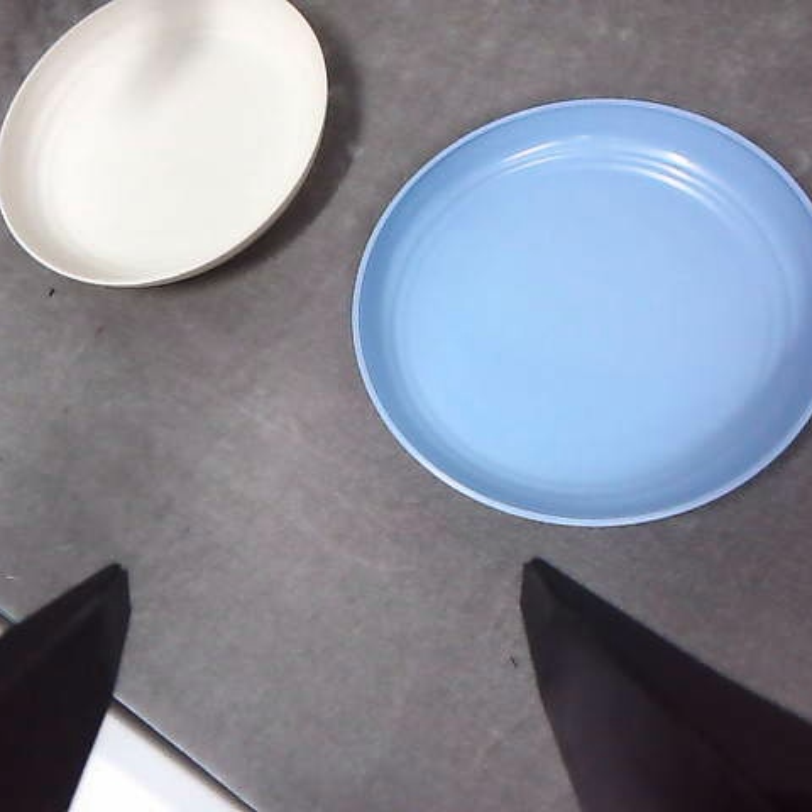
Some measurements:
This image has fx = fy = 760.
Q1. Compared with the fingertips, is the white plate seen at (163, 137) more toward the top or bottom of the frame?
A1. The white plate seen at (163, 137) is nearer the top of the frame than the fingertips.

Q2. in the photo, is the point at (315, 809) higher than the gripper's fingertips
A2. No.

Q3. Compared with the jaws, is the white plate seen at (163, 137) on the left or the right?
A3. My answer: left.

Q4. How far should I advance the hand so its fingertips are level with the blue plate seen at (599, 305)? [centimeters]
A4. 23.6 centimeters in the pointing direction.

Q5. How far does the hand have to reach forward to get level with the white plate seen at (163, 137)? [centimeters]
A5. Something like 36.7 centimeters.

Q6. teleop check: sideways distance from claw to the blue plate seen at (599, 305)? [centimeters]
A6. Roughly 12.4 centimeters right for the blue plate seen at (599, 305).

